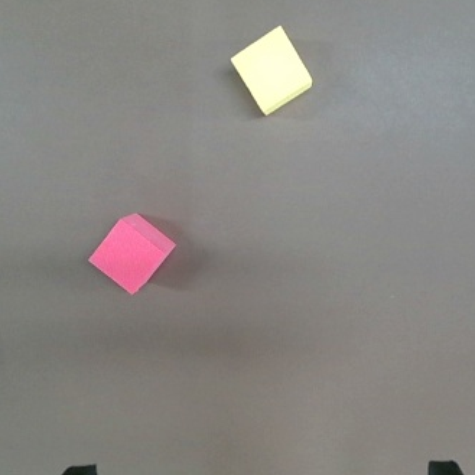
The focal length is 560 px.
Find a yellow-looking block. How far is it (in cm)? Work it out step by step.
Position in the image: (270, 65)
Opposite edges: (255, 42), (291, 100)
Size in the image = √((291 − 255)² + (100 − 42)²) = 68 px
Real size ≈ 6.7 cm
Depth = focal length × real size ÷ size in the image = 560 × 6.7 ÷ 68 = 55.2 cm
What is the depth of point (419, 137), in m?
0.635
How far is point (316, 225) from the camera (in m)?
0.655
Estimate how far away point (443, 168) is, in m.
0.642
